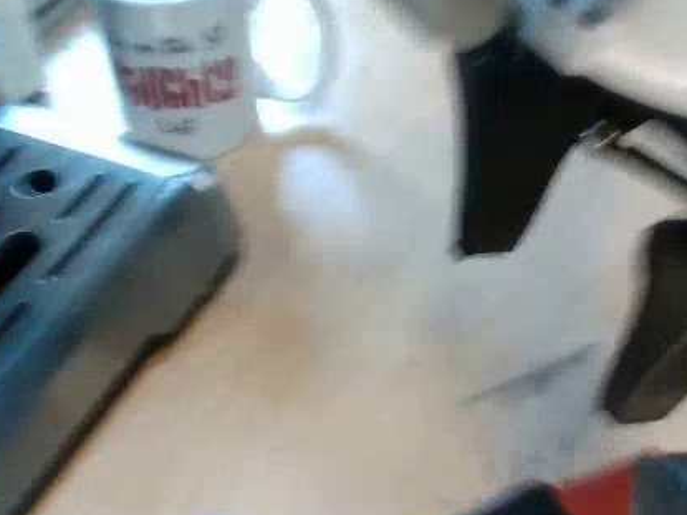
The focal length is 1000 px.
Is the gap between the camera and the table located at 369,360 smaller than 200 mm? No
Which is farther out, the spot at pixel 86,275 or the white mug located at 179,43? The white mug located at 179,43
What's the difference between how far the spot at pixel 365,365 is and how far the spot at pixel 580,4 is from the camera? About 210 mm
Depth to the spot at pixel 391,386, please. About 428 mm
